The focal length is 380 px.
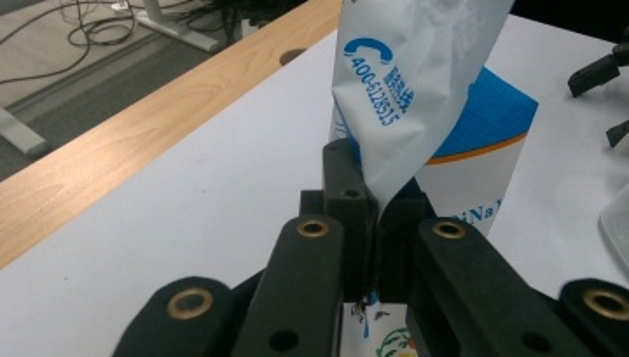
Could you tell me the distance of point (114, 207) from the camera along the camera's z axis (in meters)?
0.266

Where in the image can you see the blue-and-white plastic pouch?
(418, 102)

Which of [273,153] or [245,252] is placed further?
[273,153]

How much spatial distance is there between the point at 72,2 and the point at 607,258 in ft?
7.729

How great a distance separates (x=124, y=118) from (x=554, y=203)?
1.225 ft

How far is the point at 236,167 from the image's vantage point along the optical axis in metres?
0.291

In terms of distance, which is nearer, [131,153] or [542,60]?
[131,153]

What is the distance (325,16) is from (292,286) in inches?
19.60

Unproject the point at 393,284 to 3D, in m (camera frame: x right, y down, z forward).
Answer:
(0.019, 0.025, 0.089)

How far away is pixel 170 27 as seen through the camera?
5.633 feet

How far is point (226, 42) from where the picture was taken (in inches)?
66.42

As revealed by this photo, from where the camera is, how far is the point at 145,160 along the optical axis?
0.326 metres

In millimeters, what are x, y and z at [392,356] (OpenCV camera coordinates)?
(25, 57, 119)

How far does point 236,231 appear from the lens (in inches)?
9.90

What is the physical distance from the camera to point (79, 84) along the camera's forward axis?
58.48 inches

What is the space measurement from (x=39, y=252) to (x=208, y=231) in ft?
0.339

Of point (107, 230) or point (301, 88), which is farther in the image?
point (301, 88)

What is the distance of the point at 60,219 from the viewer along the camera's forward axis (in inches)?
11.21
